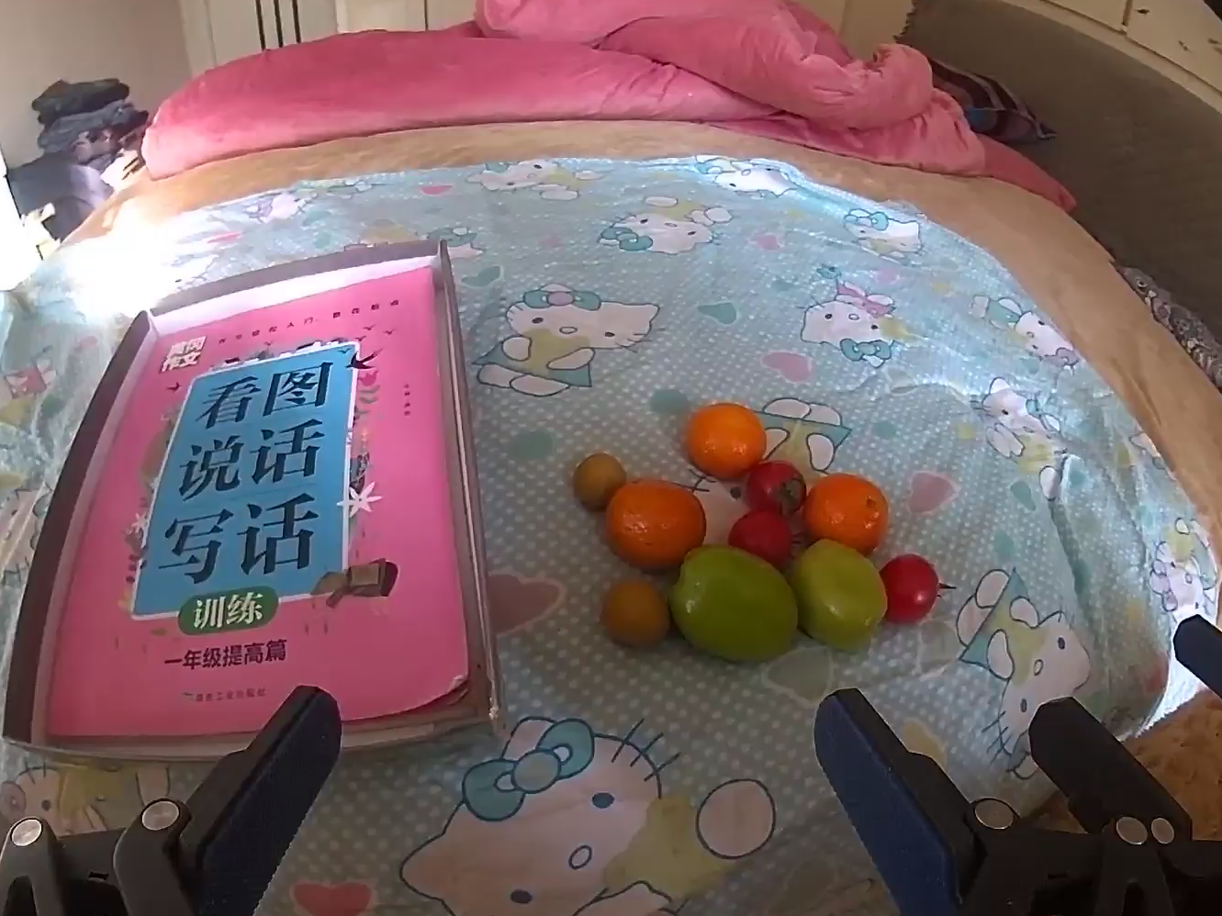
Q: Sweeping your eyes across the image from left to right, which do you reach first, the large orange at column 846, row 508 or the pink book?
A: The pink book
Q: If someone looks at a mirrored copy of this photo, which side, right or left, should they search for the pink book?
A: Right
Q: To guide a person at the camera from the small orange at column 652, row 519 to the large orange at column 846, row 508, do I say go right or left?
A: Right
